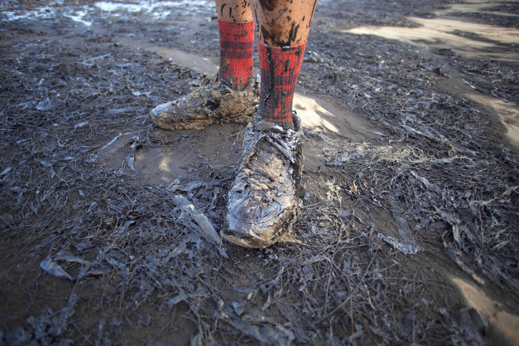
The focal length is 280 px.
Quick check: how far is the muddy sneaker at pixel (265, 185) from the sock cuff at pixel (236, 31)? (Unit: centimeters) Say it as you would aloud.

Forty centimetres

Give the true size of the sock cuff at pixel (236, 31) along its longest axis. (Unit: centimeters) Say it as you would aloud.

Eight centimetres

quick check: the sock cuff at pixel (236, 31) or the muddy sneaker at pixel (265, 185) closer to cam?

The muddy sneaker

open gripper how much for the muddy sneaker at pixel (265, 185)? (Unit: centimeters) Say it as you would aloud.

Ten centimetres

